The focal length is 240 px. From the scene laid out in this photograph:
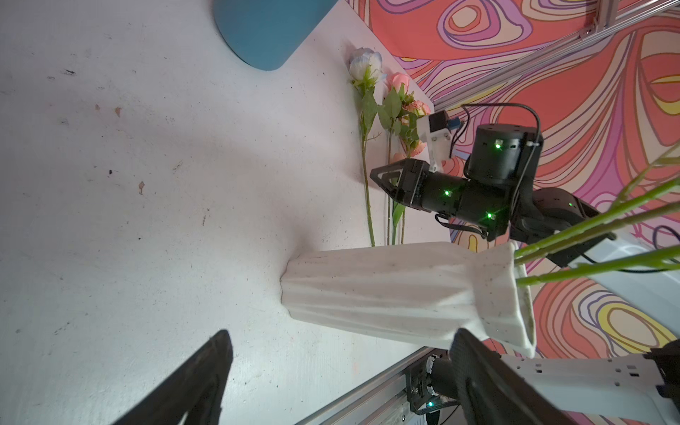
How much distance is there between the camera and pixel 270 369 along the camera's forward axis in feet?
0.868

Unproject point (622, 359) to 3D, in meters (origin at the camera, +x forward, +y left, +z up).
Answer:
(0.333, -0.396, -0.199)

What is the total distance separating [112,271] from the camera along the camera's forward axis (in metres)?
0.186

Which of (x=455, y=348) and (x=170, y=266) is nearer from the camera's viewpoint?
(x=455, y=348)

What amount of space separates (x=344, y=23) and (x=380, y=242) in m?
0.442

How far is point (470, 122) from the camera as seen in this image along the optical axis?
32.36 inches

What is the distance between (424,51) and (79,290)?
84.3cm

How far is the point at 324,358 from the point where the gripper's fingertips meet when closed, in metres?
0.265

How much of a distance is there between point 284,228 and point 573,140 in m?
0.790

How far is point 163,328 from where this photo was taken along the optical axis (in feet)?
0.664

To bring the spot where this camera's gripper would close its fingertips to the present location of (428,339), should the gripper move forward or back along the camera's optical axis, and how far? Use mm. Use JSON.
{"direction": "forward", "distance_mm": 80}

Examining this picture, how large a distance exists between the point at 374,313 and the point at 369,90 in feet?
1.395

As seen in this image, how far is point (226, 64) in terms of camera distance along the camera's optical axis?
0.287 metres

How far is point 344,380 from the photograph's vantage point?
340 millimetres

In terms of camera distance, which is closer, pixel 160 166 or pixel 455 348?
pixel 455 348

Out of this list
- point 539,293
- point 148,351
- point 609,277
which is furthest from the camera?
point 539,293

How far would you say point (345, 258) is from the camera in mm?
240

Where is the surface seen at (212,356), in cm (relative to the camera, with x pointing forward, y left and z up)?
(8.1, 4.4, -4.7)

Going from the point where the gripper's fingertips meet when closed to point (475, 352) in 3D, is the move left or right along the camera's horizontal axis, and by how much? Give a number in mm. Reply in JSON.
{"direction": "right", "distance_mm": 45}

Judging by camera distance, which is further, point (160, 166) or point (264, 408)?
point (264, 408)

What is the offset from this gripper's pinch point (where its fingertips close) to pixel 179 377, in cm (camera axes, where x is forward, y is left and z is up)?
(-2.6, 4.7, 0.4)

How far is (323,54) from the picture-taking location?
17.12 inches

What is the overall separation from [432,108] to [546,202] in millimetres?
672

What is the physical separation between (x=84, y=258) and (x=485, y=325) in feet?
0.945

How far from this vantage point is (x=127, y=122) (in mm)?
208

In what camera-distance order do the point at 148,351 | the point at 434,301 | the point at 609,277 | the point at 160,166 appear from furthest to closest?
the point at 609,277 → the point at 160,166 → the point at 148,351 → the point at 434,301

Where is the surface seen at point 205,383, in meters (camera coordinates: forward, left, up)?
(0.077, 0.044, -0.053)
